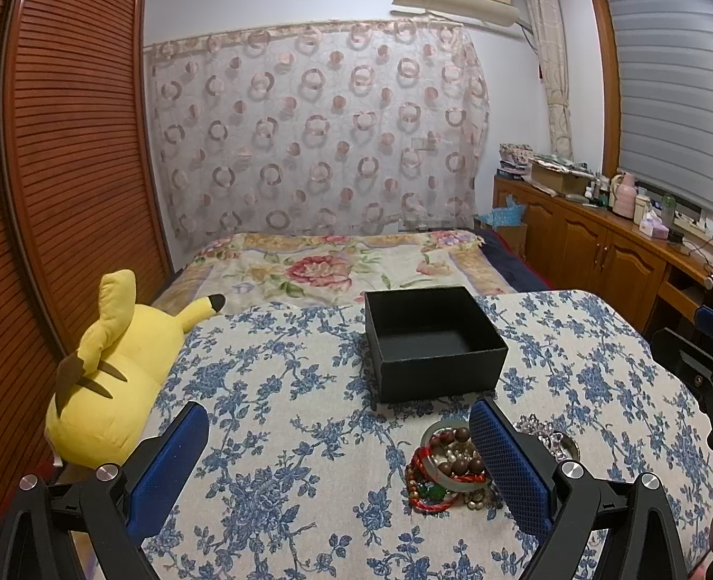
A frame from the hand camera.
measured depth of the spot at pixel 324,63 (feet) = 5.7
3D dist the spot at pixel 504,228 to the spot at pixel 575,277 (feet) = 1.8
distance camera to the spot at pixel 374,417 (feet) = 1.0
